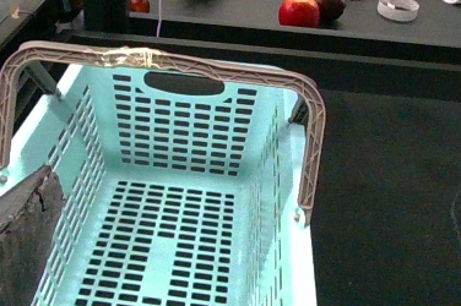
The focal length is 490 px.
How much does the wrist need to advance for the fingertips to be even with the handle near [147, 58]? Give it in meters. Answer: 0.294 meters
The gripper needs to line up with the handle near [147, 58]; what side-to-side move does that take? Give it in meters. Answer: left: 0.058 meters
